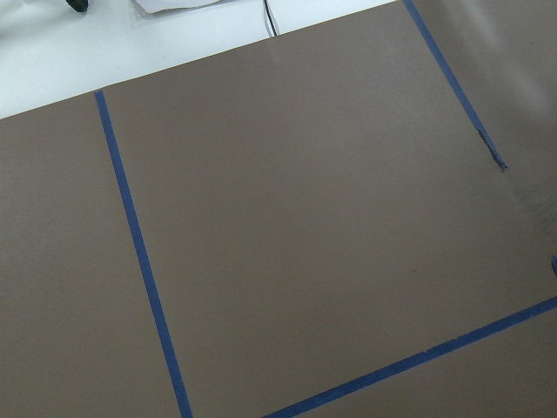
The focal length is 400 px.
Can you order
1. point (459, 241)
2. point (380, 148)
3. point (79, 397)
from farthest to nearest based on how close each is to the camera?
point (380, 148), point (459, 241), point (79, 397)

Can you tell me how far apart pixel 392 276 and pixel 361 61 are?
0.26m

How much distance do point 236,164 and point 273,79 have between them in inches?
4.62

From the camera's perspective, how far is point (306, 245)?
1.403 feet

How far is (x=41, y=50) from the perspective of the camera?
602 millimetres

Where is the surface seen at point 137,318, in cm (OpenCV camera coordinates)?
(-14.2, 10.7, 40.4)

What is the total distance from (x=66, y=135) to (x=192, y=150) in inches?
5.75

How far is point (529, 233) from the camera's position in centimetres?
43.4

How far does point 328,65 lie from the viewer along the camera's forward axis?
49.2 cm

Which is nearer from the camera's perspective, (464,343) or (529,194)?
(464,343)

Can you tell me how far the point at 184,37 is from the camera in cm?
61.0

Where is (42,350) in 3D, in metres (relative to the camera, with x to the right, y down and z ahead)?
(-0.231, 0.136, 0.394)

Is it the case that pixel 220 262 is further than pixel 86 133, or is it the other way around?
pixel 86 133

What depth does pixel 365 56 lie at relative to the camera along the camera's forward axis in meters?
0.50

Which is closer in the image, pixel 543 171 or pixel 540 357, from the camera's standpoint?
pixel 540 357

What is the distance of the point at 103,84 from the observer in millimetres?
584

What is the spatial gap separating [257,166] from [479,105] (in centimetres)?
27.4

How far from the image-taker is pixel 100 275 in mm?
416

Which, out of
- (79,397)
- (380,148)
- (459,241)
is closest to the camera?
(79,397)

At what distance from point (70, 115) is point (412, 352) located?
0.46 m

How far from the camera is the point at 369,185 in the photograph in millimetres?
448

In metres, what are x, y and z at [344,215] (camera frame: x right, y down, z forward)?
(0.070, 0.004, 0.437)

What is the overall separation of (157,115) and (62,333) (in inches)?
10.00
